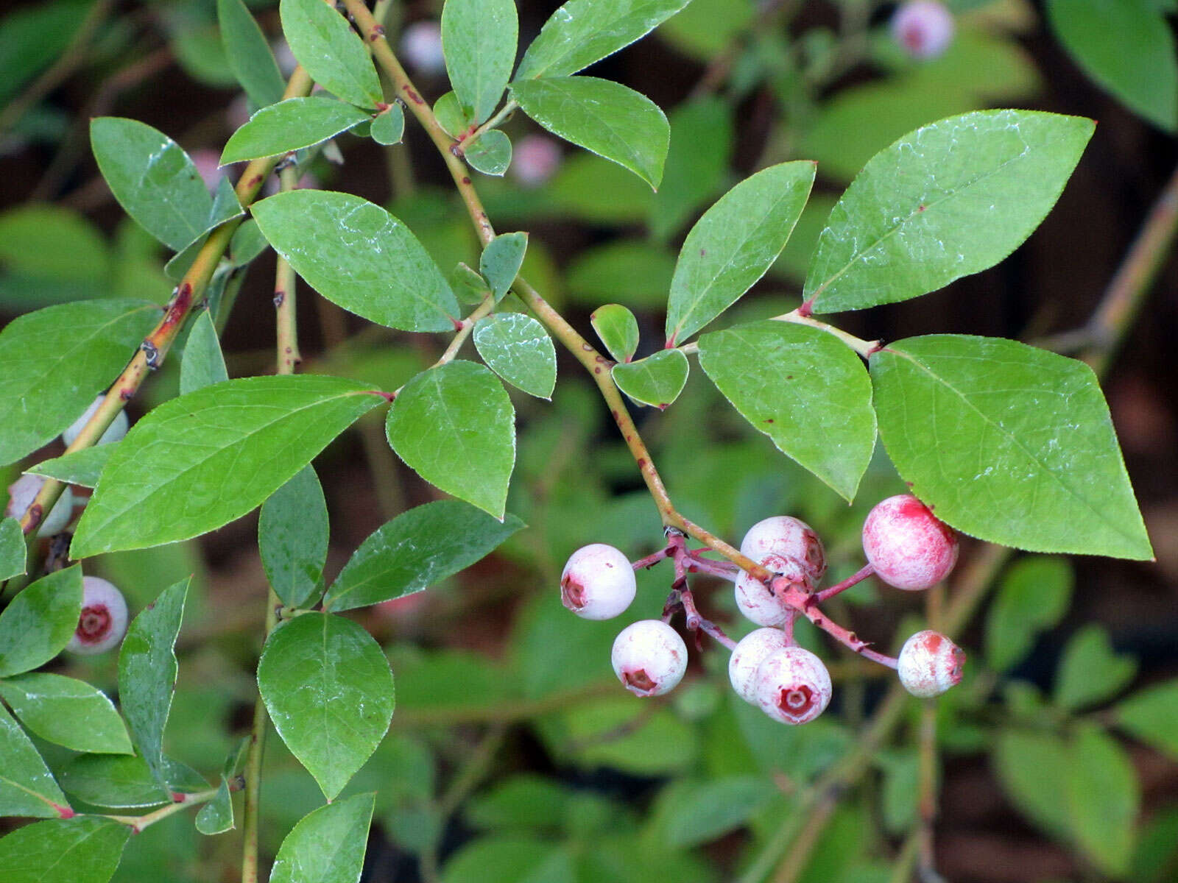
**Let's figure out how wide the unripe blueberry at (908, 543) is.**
about 12 millimeters

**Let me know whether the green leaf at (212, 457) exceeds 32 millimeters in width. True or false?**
false

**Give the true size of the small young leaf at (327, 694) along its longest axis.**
about 21 millimeters

